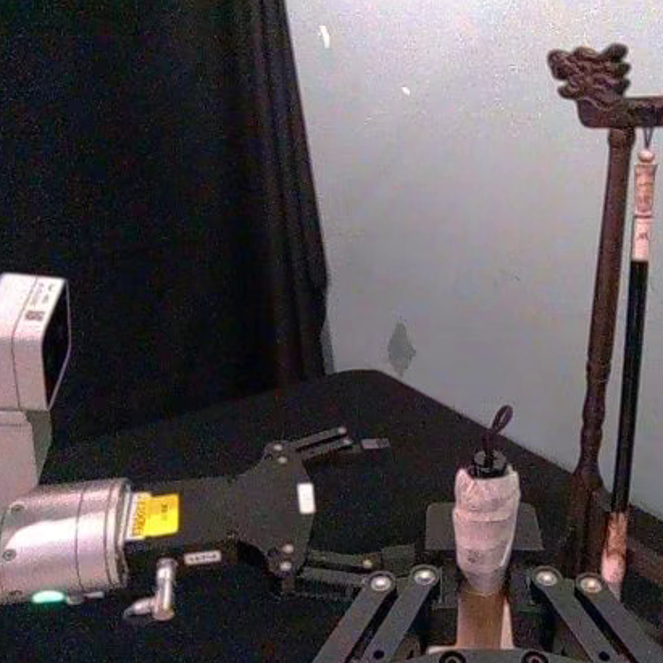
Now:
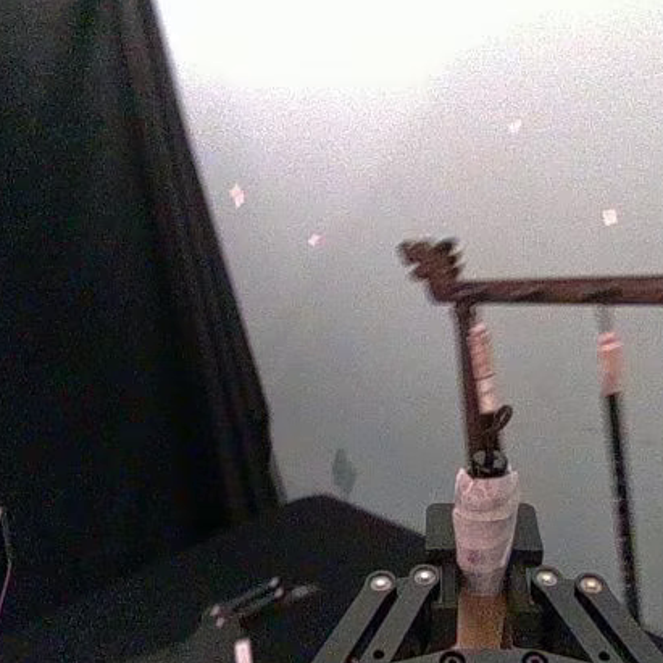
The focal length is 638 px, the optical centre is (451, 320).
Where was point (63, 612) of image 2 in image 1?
[109, 442]
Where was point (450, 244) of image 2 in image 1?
[623, 50]
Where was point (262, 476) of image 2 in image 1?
[312, 346]
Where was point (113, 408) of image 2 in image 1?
[172, 251]
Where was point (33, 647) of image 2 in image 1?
[79, 469]
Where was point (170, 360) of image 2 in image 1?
[233, 211]
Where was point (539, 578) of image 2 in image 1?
on the gripper
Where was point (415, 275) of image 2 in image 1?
[559, 95]
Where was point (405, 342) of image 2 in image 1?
[494, 214]
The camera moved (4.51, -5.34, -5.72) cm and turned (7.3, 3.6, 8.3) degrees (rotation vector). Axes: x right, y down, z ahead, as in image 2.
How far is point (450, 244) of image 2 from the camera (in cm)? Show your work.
Match in image 1: (623, 50)
Lens distortion: small
Without the rotation = (623, 50) rotated by (-7.3, -3.6, -8.3) degrees = (541, 126)
Disparity in y = 126 - 244 = -118 px
Pixels from centre = 126 - 320 = -194 px
Depth = (focal length · move down - pixels from centre · move ahead) / disparity = (638 · (-5.34) - (-194) · (-5.72)) / (-118) = (-3406.92 - 1109.68) / (-118) = -4516.6 / (-118) = 38.3 cm
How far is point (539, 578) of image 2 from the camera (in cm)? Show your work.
Match in image 1: it moves with the camera, so can't triangulate
Estimated depth ≈ 13.3 cm
